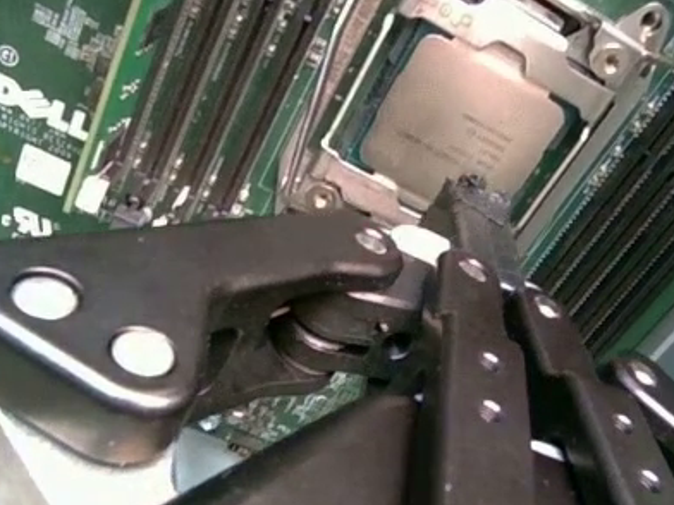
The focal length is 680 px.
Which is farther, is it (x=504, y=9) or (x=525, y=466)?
(x=504, y=9)

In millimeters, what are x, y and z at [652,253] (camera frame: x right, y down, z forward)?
(94, 0, 193)

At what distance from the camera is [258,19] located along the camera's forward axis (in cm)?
17.0

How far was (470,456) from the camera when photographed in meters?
0.07

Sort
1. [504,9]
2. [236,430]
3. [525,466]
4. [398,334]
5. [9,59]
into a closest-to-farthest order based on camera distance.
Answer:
[525,466], [398,334], [504,9], [9,59], [236,430]

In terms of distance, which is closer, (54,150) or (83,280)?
(83,280)

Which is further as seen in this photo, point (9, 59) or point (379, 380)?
point (9, 59)

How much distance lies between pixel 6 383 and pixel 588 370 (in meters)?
0.08

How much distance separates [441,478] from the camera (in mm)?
68

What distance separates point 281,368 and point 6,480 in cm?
4.5

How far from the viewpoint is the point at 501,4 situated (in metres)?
0.16

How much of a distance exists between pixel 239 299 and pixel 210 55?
0.333ft

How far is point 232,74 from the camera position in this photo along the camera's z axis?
0.18 meters

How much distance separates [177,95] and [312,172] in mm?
39

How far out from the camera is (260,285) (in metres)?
0.09

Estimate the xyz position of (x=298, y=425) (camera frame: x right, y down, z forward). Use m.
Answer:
(-0.013, 0.061, 0.243)

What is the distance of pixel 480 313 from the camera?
10.4 centimetres

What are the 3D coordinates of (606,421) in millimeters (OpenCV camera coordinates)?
(37, 23, 90)

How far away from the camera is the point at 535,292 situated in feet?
0.42

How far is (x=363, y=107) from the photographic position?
0.18 metres

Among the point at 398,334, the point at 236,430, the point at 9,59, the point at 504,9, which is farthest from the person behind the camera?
the point at 236,430

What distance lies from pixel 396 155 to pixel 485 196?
0.100 ft

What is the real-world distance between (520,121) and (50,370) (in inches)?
5.31
